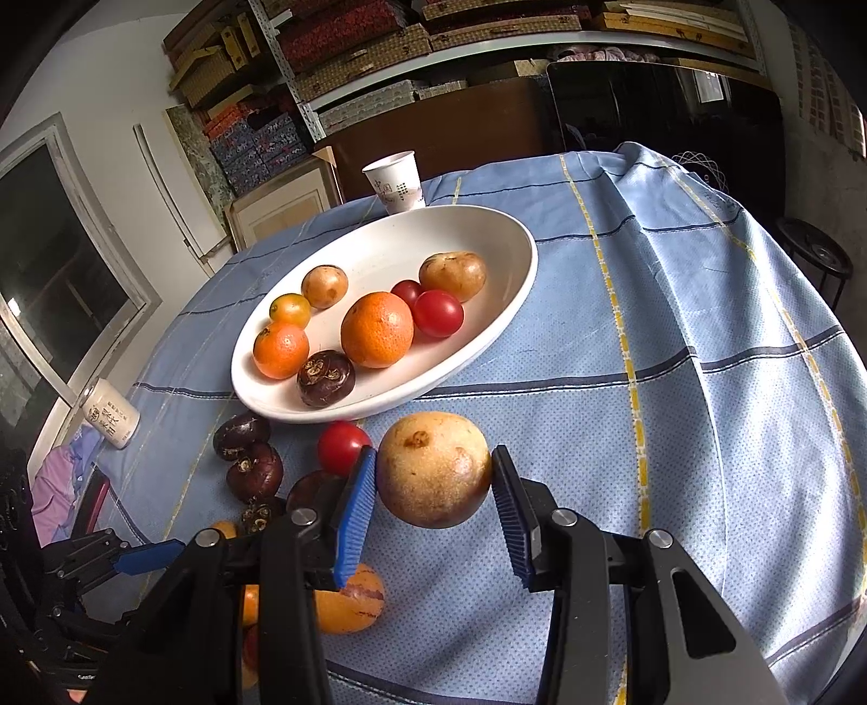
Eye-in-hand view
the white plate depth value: 12.9 in
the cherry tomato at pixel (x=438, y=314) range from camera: 7.8 in
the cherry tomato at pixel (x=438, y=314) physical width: 1.2 in
